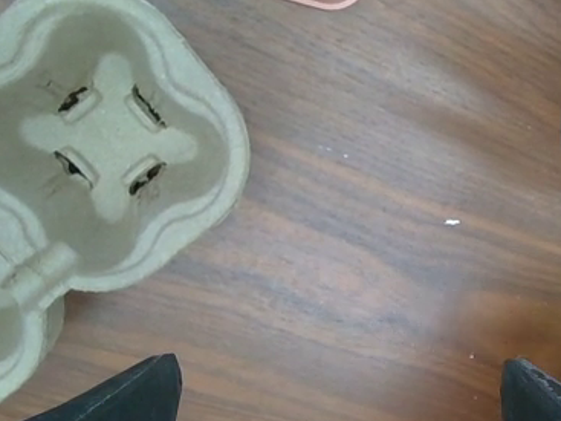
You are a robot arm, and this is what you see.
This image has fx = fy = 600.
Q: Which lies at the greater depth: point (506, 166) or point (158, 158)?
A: point (506, 166)
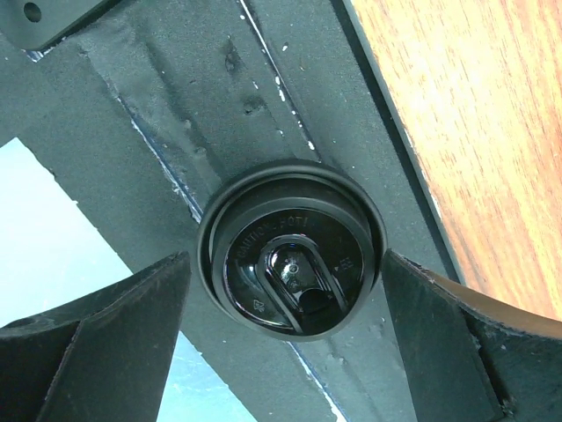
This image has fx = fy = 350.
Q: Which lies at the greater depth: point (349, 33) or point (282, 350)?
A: point (282, 350)
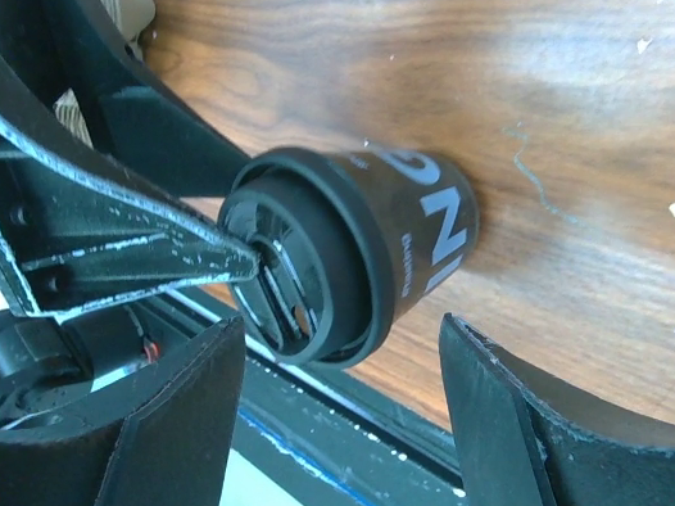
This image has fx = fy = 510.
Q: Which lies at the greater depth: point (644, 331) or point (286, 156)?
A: point (644, 331)
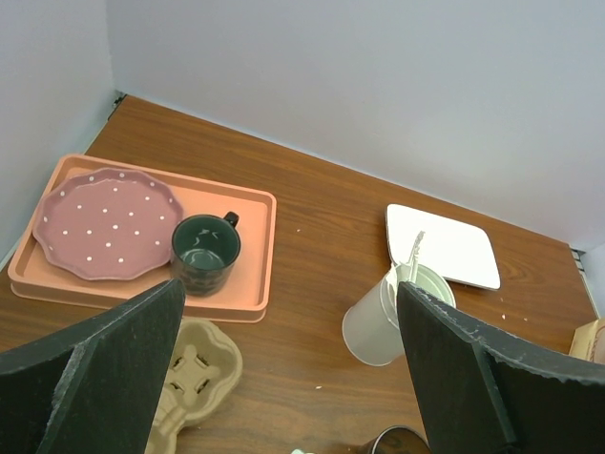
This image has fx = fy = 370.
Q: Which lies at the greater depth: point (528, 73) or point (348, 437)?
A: point (528, 73)
